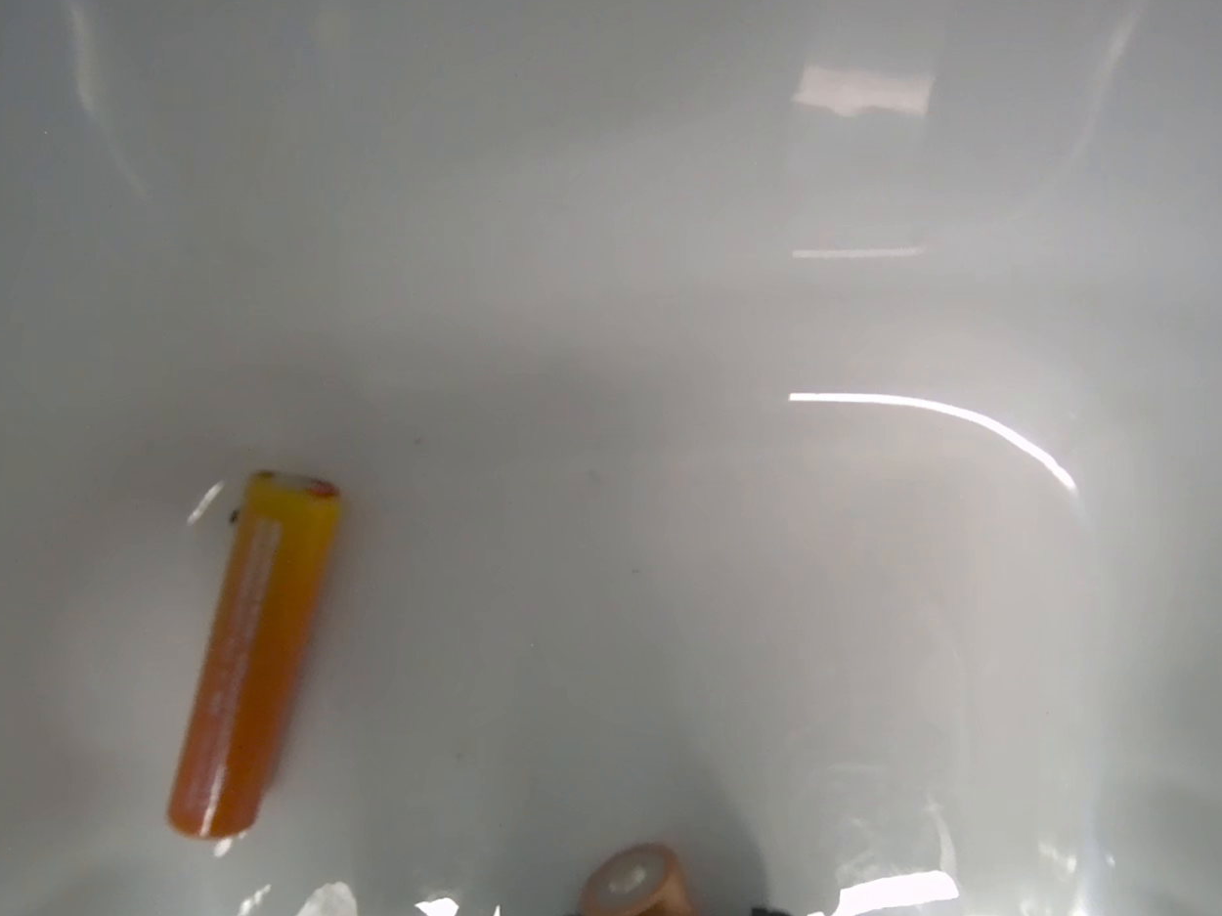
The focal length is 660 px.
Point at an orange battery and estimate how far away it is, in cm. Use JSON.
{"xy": [286, 516], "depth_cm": 7.7}
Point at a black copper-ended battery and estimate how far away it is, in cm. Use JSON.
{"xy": [638, 907], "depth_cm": 8.3}
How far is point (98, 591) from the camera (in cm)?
8.2
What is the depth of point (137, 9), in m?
0.069
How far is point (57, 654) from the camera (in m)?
0.083
